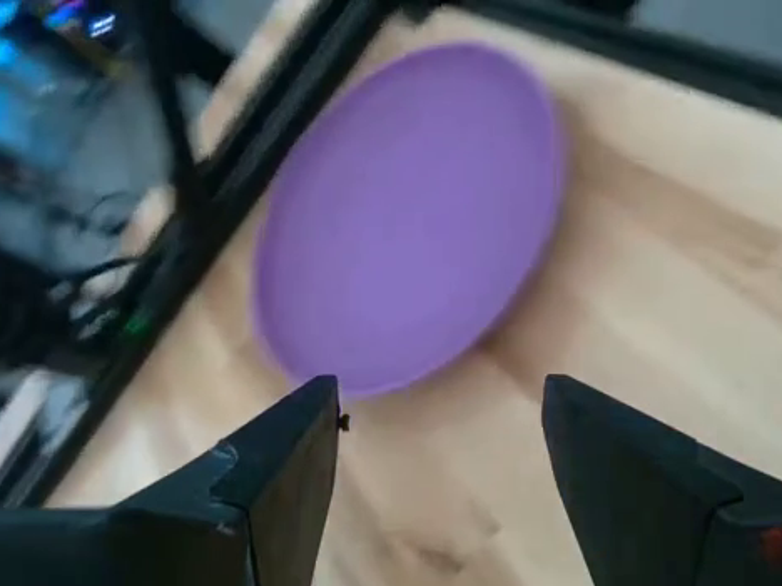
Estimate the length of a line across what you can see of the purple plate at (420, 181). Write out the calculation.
Physical size: about 20.4 cm
Opposite edges: (299, 379), (511, 61)
Size in the image = sqrt((511 - 299)^2 + (379 - 61)^2) = 382 px
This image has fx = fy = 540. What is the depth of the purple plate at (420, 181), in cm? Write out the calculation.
Depth = focal length * physical size / size in the image = 540 * 20.4 / 382 = 28.8 cm
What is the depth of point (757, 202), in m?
0.194
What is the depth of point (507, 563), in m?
0.205
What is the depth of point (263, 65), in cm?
48.9
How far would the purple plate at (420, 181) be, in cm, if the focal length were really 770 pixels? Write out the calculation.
Depth = focal length * physical size / size in the image = 770 * 20.4 / 382 = 41.1 cm
